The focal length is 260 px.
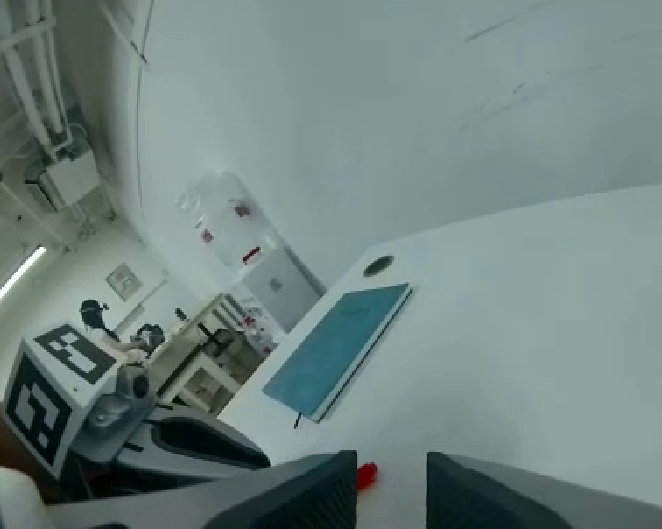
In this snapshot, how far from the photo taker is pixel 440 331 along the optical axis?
24.1cm

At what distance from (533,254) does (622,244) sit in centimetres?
9.9

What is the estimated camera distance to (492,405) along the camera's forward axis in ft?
0.46

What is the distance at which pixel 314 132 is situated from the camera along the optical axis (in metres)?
0.84

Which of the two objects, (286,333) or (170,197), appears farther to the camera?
(170,197)

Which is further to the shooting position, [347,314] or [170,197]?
[170,197]

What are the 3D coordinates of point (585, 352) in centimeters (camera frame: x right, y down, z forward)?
(17.4, 5.4, 12.3)

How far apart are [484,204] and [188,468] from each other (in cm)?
71.1

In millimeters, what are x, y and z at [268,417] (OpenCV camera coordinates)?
(-85, 185, 298)

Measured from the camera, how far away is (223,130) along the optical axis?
1140 mm

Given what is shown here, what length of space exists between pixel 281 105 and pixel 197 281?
122.33 inches

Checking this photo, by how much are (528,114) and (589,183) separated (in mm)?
188

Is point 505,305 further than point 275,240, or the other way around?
point 275,240

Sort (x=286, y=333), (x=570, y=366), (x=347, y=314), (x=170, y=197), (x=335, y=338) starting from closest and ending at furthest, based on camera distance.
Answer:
(x=570, y=366) → (x=335, y=338) → (x=347, y=314) → (x=286, y=333) → (x=170, y=197)

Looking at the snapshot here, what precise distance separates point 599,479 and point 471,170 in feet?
2.10

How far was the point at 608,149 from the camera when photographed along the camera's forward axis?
0.33 m

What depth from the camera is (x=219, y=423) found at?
210mm

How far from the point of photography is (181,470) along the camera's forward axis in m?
0.14

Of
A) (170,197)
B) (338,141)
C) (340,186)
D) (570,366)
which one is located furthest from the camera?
(170,197)

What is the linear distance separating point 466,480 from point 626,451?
109 millimetres

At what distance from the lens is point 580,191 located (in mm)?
407

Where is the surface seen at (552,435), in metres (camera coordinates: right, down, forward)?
(0.125, 0.095, 0.097)

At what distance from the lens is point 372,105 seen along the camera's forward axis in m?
0.66
